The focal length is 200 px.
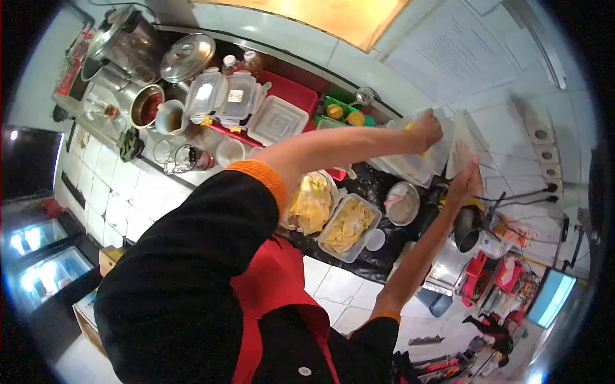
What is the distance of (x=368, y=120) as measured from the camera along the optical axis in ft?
1.960

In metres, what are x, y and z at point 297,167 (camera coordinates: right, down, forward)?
(-0.008, -0.036, 0.269)

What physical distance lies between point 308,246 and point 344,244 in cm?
14.0

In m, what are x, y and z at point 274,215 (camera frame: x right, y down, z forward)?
(-0.033, 0.025, 0.225)

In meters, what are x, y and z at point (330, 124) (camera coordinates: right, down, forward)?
(0.086, -0.214, 0.590)

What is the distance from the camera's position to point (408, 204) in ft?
2.576

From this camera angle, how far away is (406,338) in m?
1.979

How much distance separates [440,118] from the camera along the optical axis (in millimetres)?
462

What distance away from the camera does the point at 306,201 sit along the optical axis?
2.226 ft

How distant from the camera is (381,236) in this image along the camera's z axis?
72.7cm

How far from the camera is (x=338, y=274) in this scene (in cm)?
173.7

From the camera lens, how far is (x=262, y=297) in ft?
0.665

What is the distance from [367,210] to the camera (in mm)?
761

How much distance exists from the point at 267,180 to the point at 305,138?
9.7 cm

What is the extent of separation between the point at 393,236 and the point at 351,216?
24.3cm
